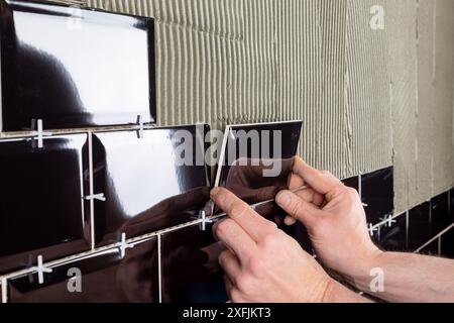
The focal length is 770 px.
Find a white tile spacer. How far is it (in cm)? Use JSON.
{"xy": [40, 133], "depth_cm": 59.4}
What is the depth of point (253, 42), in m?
0.802
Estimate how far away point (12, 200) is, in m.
0.582
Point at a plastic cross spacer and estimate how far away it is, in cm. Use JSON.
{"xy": [41, 270], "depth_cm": 60.4}
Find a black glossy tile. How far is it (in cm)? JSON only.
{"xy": [96, 280], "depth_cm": 64.8}
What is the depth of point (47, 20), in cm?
59.1
